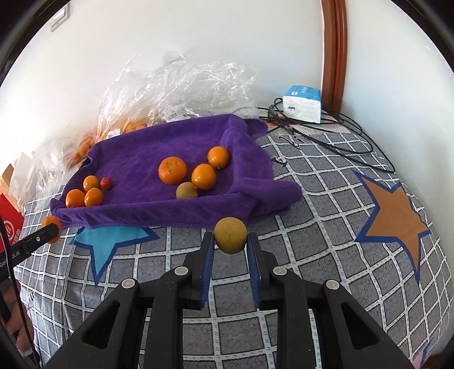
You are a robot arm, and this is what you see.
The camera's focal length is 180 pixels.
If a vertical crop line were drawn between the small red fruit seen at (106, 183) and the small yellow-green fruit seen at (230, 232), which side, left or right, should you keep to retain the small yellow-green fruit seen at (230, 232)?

Right.

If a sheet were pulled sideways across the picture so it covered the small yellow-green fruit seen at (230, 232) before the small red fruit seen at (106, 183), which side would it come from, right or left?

Right.

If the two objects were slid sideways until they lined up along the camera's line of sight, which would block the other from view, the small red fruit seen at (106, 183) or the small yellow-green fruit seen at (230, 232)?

The small yellow-green fruit.

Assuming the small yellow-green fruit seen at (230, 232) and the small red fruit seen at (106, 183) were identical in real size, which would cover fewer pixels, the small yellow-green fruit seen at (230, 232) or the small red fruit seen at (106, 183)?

The small red fruit.

